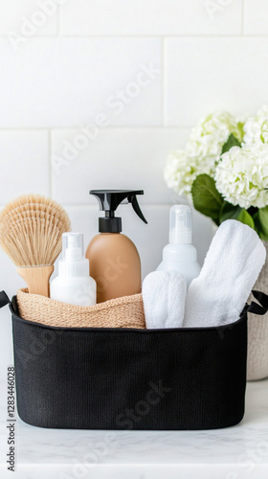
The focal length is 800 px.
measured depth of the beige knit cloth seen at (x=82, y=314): 1.054 m.
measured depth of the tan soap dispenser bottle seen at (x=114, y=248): 1.113 m.
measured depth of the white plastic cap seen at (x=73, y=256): 1.073 m.
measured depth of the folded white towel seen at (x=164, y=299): 1.056 m.
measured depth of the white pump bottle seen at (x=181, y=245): 1.130 m.
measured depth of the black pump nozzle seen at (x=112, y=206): 1.140 m.
